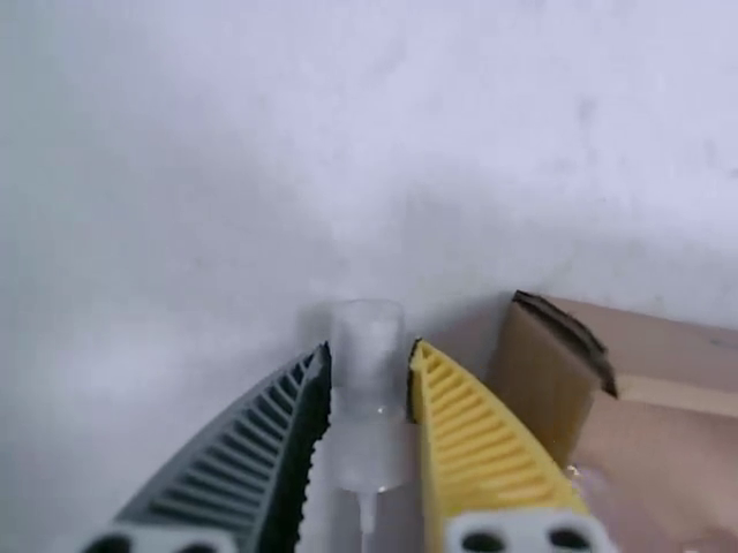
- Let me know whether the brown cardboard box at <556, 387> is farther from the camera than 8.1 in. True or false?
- False.
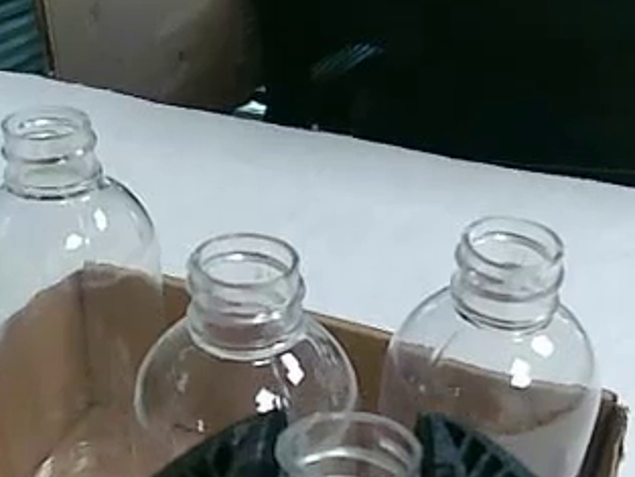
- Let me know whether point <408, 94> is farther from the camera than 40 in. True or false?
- False.
